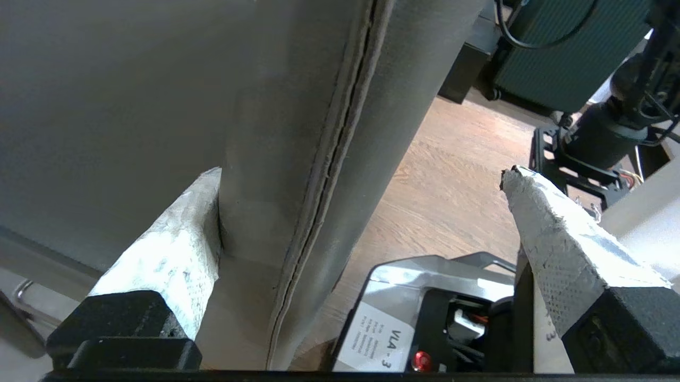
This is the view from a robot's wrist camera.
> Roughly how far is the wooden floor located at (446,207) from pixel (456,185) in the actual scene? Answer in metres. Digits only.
0.12
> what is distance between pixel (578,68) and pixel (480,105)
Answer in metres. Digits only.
0.39
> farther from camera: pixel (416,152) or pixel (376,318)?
pixel (416,152)
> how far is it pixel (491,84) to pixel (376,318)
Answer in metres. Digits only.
1.38
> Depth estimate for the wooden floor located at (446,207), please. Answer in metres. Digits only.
1.10
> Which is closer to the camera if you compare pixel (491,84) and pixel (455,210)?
pixel (455,210)
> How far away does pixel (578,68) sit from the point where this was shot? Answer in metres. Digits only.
1.38
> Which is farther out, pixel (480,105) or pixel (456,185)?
pixel (480,105)
